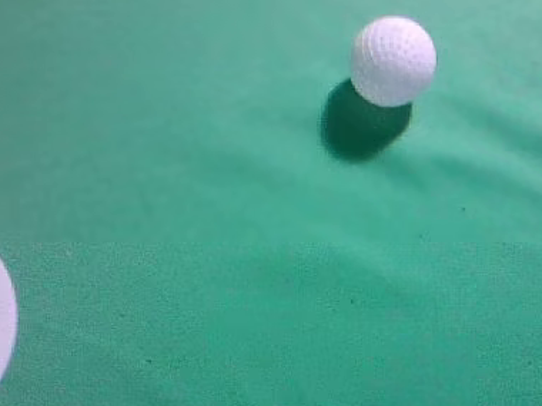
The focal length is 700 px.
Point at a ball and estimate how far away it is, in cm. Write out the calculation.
Pixel: (394, 54)
Edge pixels: (393, 16), (393, 106)
Span in the image = 106 − 16 = 90 px
Actual span ≈ 3.8 cm
Distance from the camera = focal length × actual span ÷ span in the image = 700 × 3.8 ÷ 90 = 29.6 cm
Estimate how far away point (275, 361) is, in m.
0.30
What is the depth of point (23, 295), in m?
0.30
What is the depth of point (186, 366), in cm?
29.6
